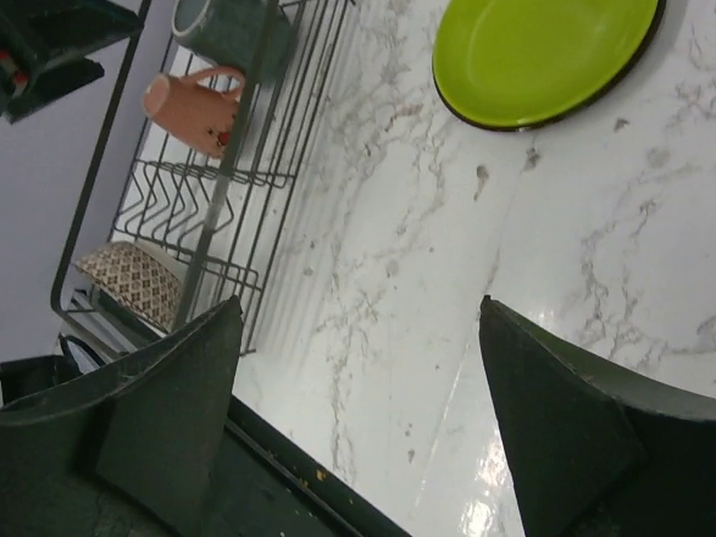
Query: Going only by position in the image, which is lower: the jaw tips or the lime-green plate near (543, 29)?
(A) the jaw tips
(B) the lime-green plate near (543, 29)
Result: A
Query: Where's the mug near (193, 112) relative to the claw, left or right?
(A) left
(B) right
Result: A
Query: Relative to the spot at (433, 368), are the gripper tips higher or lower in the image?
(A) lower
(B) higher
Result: B
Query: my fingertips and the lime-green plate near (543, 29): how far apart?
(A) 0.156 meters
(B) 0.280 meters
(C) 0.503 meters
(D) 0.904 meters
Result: B
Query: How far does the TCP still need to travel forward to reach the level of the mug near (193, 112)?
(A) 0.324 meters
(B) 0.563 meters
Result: A
